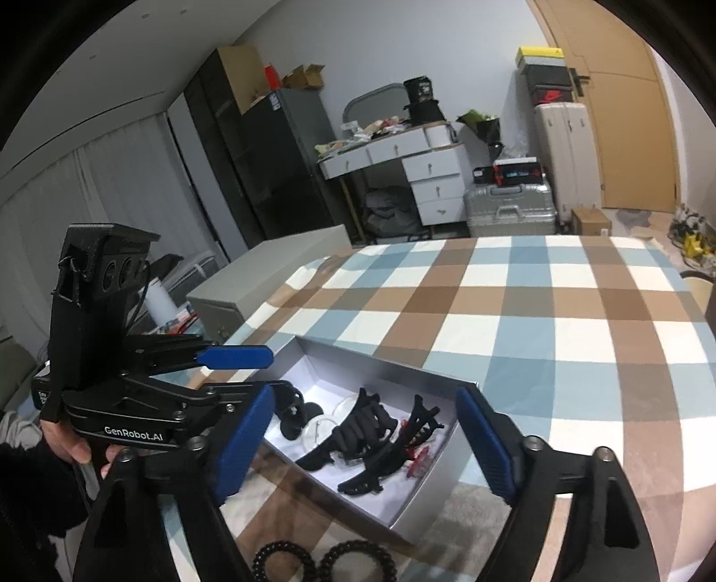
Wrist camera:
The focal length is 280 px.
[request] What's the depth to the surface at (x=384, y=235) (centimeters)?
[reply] 193.8 centimeters
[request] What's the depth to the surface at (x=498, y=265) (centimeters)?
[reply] 37.1 centimeters
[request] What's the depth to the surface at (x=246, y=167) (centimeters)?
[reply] 211.8 centimeters
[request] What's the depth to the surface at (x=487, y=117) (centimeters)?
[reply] 126.5 centimeters
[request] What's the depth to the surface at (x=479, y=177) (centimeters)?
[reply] 125.3 centimeters
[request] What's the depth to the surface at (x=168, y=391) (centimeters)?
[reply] 11.2 centimeters
